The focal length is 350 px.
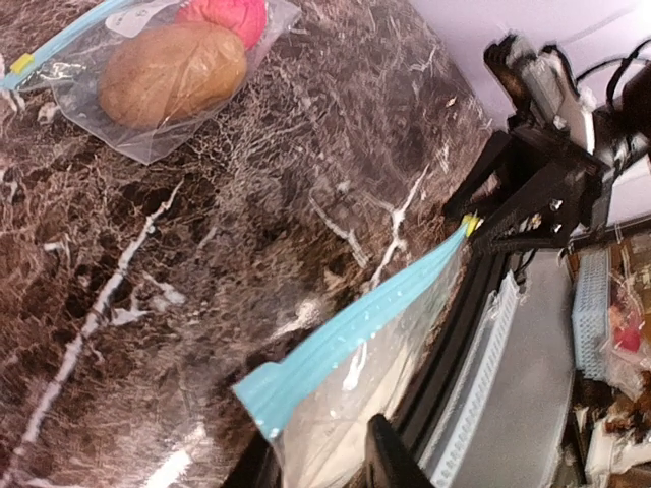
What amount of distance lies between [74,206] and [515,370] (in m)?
0.52

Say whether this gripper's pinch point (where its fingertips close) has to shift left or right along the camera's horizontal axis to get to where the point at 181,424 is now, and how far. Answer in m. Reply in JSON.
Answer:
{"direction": "left", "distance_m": 0.077}

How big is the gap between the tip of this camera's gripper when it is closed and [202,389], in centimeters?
11.3

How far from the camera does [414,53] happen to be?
17.46 inches

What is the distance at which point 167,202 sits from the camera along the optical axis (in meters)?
0.19

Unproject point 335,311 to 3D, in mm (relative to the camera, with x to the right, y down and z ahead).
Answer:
(14, 48, 250)

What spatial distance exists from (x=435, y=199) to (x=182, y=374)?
12.13 inches

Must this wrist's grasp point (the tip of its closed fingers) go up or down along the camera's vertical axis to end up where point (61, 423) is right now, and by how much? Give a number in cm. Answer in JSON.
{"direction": "down", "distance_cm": 3.6}

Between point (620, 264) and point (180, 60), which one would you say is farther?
point (620, 264)

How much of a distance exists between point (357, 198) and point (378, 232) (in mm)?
34

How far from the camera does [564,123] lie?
0.625 ft

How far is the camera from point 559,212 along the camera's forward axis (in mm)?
193

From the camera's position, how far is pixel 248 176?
23.1cm

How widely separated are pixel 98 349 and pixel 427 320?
0.27 metres

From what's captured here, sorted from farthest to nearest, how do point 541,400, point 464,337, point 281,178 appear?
point 541,400 > point 464,337 > point 281,178

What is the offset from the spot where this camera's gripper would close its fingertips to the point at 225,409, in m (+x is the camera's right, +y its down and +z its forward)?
(-0.056, 0.042, 0.092)

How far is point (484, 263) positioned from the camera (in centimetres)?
40.4

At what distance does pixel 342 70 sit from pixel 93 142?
0.818 feet

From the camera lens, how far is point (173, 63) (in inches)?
5.95

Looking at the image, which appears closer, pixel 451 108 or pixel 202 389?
pixel 202 389

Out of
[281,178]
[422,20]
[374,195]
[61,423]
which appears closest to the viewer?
[61,423]

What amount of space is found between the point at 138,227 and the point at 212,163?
0.215 ft

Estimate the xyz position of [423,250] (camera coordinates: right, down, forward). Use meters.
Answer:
(0.105, 0.005, 0.332)

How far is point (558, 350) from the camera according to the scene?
1.818 feet

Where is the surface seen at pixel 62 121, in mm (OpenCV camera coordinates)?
(-150, -73, 159)

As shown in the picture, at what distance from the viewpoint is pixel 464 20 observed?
533 mm
